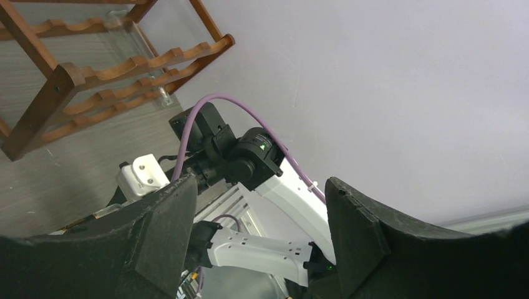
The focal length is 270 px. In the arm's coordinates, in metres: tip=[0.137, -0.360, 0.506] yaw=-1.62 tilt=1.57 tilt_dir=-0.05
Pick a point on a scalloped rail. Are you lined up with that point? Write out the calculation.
Scalloped rail: at (136, 65)
Going straight down, the gripper lands: left of the image
Offset right in the image: about -0.041 m (as if seen from straight overhead; perspective puts the point's pixel right of the landing spot)
Offset up in the image: about 0.280 m
Image right, in the arm's axes = (cos(yaw), sin(yaw)) = (cos(-1.62), sin(-1.62)) = (-0.049, -0.999)
Image up, in the arm's axes = (-sin(yaw), cos(yaw)) = (0.999, -0.049)
Move = offset right * image right + offset up * image up = -0.041 * (-0.049, -0.999) + 0.280 * (0.999, -0.049) = (0.282, 0.027) m
Target = tip + move = (0.137, -0.360) + (0.282, 0.027) = (0.419, -0.333) m
Distance to move = sqrt(0.282^2 + 0.027^2) = 0.283 m
Lined up (within 0.02 m)? 0.283 >= 0.02, so no
